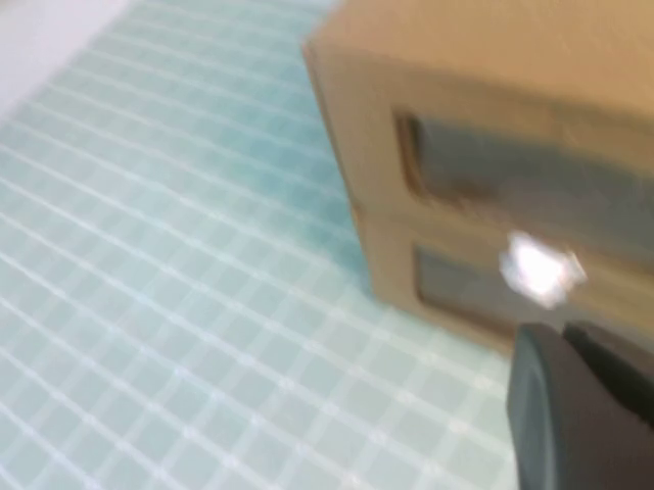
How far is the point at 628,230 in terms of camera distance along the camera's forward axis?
0.31 meters

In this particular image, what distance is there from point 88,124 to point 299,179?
0.34 meters

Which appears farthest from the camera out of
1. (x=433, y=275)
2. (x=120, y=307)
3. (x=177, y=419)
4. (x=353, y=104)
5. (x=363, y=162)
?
(x=120, y=307)

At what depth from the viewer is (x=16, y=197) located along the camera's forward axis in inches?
30.83

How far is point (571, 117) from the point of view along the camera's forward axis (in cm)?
25.2

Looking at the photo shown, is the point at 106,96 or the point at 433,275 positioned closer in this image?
the point at 433,275

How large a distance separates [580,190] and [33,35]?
91.9 centimetres

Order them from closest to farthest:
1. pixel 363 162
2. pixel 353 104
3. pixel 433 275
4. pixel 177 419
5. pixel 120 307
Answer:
1. pixel 353 104
2. pixel 363 162
3. pixel 433 275
4. pixel 177 419
5. pixel 120 307

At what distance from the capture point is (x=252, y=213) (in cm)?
66.1

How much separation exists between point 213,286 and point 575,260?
373 millimetres

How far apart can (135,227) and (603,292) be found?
1.669 feet

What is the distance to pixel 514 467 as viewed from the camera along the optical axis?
45.0cm

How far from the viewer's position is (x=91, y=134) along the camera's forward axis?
2.689 ft

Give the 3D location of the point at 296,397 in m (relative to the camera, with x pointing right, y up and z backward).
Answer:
(-0.019, -0.124, -0.525)

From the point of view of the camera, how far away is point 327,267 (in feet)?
1.95

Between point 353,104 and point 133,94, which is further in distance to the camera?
point 133,94

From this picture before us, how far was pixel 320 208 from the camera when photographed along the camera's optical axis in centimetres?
63.9

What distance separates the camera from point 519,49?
0.876 feet

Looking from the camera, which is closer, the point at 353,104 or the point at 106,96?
the point at 353,104

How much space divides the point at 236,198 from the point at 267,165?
0.175ft

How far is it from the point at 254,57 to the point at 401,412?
52.8 cm

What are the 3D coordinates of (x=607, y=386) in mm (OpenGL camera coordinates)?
(41, -19, -89)

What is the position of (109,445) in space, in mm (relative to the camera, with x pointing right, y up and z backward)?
(-183, -170, -546)
